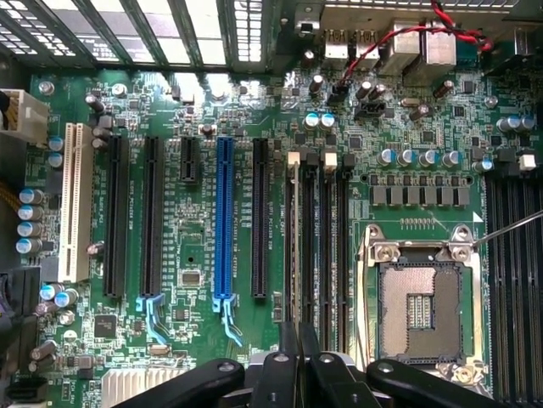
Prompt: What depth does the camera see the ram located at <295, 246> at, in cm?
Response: I'd estimate 19.4 cm.

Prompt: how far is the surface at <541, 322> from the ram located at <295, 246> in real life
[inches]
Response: Looks like 6.2 in.

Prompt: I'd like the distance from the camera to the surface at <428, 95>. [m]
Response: 0.209 m, roughly.

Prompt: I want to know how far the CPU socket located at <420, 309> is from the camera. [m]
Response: The camera is 0.198 m from the CPU socket located at <420, 309>.

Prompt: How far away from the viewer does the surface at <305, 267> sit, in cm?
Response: Roughly 19.6 cm.

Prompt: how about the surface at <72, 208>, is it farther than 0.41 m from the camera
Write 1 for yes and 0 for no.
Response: 0

